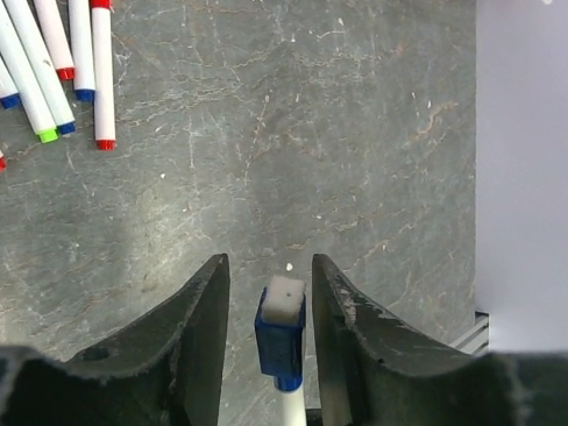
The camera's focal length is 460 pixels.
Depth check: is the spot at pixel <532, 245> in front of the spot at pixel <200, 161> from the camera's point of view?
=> No
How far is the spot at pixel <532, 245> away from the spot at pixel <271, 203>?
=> Best guess: 21.4 inches.
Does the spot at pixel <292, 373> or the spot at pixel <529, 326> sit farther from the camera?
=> The farther one is the spot at pixel <529, 326>.
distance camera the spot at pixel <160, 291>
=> Around 10.5 inches.
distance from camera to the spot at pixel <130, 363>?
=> 2.6 inches from the camera.
